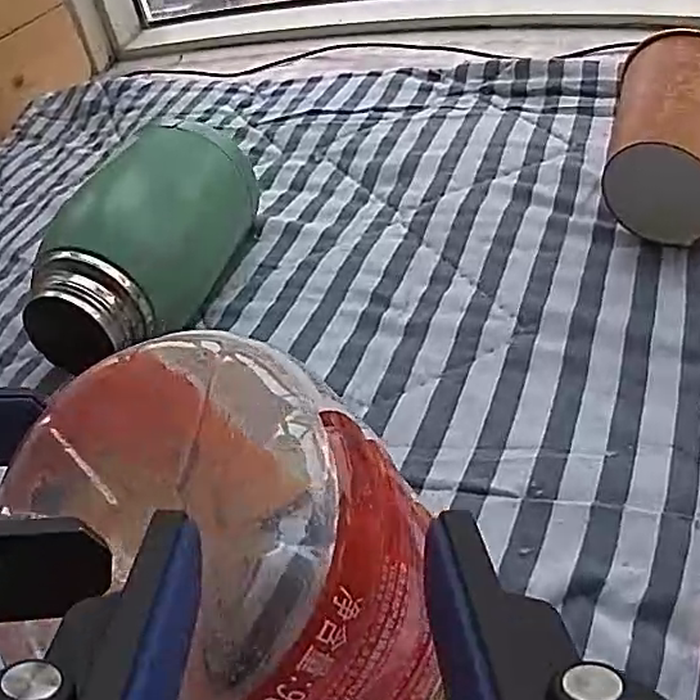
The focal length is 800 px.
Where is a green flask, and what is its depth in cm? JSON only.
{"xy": [130, 256], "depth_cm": 31.5}
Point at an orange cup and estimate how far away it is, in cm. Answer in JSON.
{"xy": [687, 117], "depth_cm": 29.0}
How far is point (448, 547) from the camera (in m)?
0.110
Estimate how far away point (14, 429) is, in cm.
17.7
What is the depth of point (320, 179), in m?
0.443
